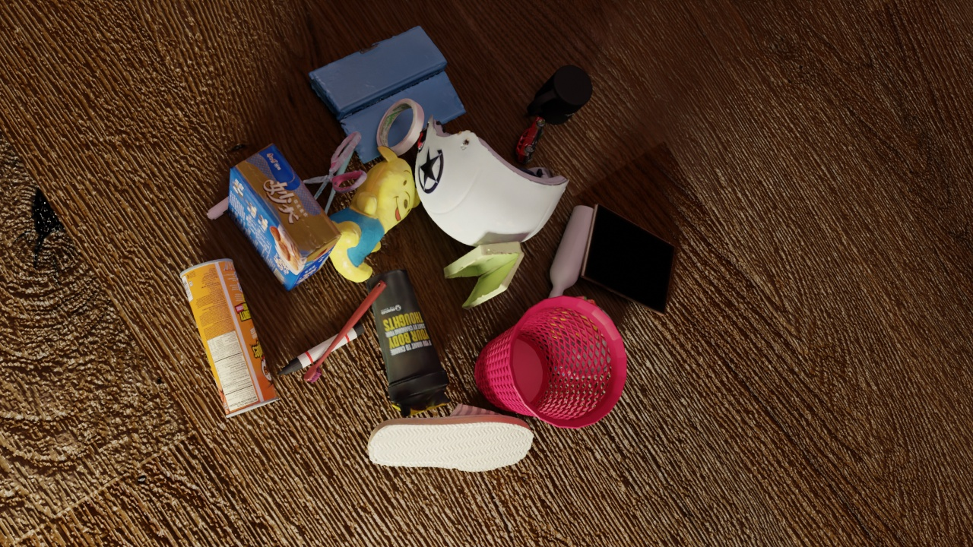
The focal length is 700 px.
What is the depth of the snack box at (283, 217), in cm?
99.8
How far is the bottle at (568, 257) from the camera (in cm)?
123.2
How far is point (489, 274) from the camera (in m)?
1.064
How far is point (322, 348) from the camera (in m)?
1.061
